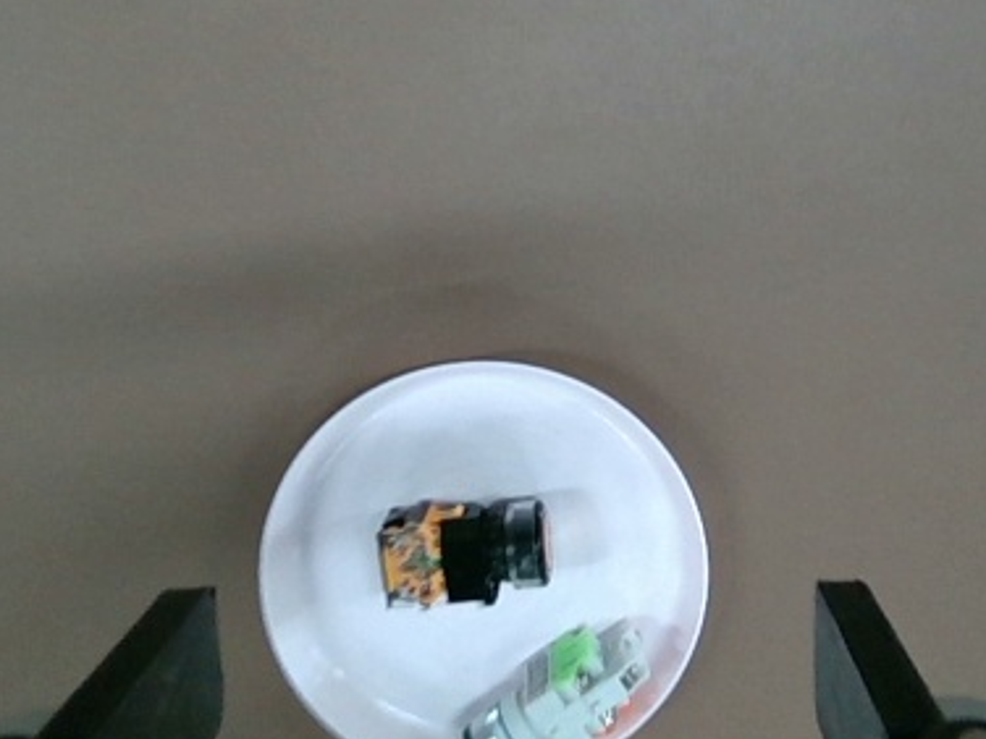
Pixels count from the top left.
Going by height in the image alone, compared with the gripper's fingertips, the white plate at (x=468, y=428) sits higher.
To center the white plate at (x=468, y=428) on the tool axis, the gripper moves 3.5 centimeters to the left and 5.1 centimeters down.
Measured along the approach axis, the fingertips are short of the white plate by 25.7 centimeters.
